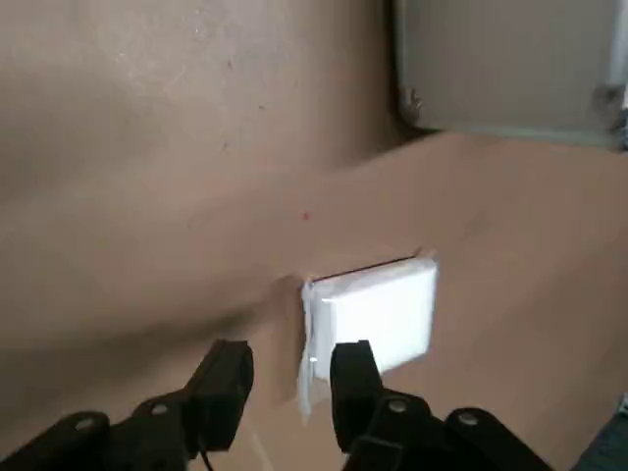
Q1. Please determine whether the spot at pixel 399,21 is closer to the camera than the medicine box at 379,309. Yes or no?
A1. Yes

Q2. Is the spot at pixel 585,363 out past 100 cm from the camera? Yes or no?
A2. No

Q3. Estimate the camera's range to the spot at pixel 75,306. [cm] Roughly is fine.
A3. 16 cm

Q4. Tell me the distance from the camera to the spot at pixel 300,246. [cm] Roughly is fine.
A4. 22 cm

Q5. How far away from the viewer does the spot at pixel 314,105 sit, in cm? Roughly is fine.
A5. 20 cm

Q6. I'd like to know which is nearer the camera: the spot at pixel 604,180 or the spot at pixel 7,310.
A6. The spot at pixel 7,310

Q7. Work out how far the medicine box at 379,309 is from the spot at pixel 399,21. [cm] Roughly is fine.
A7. 16 cm

